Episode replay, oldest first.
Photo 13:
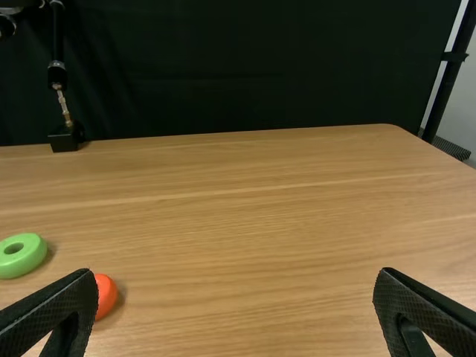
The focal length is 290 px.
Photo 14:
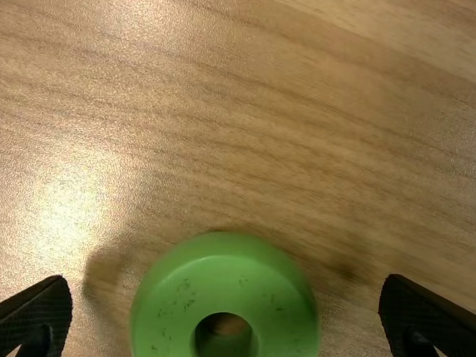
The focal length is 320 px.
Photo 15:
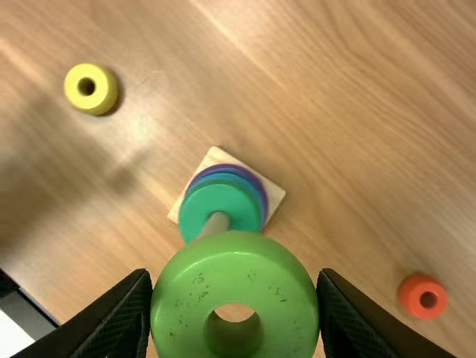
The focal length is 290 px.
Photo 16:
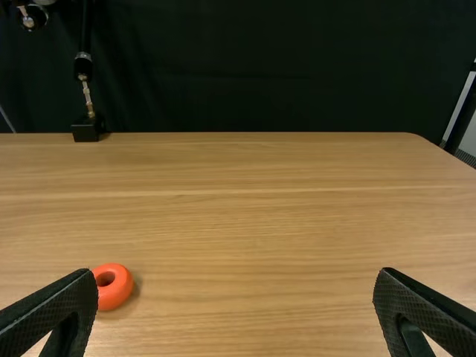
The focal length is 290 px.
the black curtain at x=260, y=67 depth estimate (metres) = 0.66
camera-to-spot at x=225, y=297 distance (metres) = 0.27
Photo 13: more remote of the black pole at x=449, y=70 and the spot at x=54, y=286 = black pole at x=449, y=70
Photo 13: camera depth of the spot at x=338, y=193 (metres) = 0.42
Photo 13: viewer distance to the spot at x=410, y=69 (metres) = 0.71
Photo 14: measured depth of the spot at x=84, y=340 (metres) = 0.10
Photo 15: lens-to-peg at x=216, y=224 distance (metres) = 0.19
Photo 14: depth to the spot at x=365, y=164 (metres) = 0.10
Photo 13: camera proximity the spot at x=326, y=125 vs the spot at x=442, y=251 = spot at x=442, y=251
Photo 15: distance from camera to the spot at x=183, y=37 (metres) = 0.29
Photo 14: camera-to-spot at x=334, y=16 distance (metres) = 0.10
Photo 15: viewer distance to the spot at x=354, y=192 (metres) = 0.29
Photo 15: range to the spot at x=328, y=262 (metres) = 0.30
